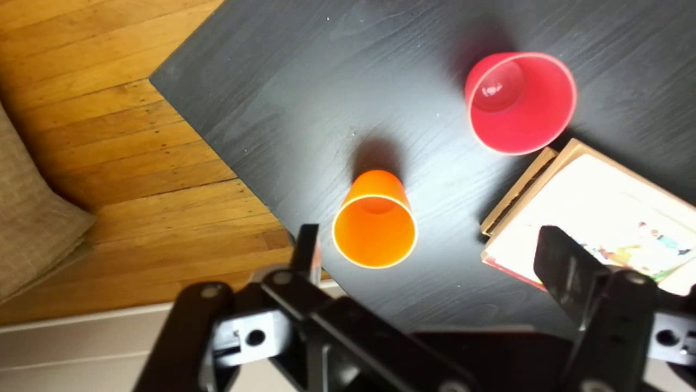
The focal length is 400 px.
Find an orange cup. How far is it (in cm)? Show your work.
Position in the image: (375, 232)
Opposite edges: (357, 265), (400, 181)
Size in pixels = sqrt((400 - 357)^2 + (265 - 181)^2) = 94 px
Real size ≈ 9.3 cm
Depth = focal length * real size / size in pixels = 400 * 9.3 / 94 = 39.6 cm
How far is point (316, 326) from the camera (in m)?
0.09
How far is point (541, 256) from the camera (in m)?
0.15
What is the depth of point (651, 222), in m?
0.36
